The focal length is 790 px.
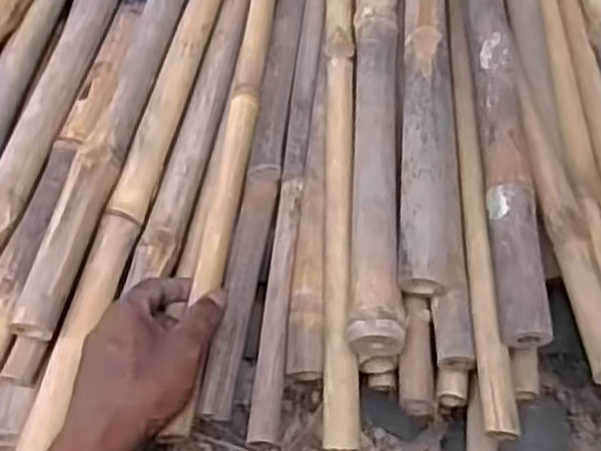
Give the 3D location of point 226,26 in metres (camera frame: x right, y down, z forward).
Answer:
(-0.069, -0.198, 0.774)

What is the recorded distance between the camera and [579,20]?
0.694 metres

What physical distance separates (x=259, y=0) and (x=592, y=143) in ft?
1.130

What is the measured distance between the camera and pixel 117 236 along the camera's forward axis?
0.679 m

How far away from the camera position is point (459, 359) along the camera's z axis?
0.575 metres

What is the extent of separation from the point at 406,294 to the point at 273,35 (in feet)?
1.055

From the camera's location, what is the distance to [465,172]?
639mm

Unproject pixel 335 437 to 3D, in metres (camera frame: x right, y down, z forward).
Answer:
(0.028, 0.149, 0.582)

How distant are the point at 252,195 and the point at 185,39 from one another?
0.550ft

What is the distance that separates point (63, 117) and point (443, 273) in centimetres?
37.1

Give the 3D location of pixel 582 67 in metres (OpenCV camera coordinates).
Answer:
(0.259, -0.144, 0.683)

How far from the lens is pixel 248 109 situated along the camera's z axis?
2.231 feet

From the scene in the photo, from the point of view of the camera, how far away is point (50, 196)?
0.689m

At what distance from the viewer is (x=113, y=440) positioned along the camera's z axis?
1.608 ft

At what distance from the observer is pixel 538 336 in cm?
53.9

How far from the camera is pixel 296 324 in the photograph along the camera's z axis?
64.0 cm
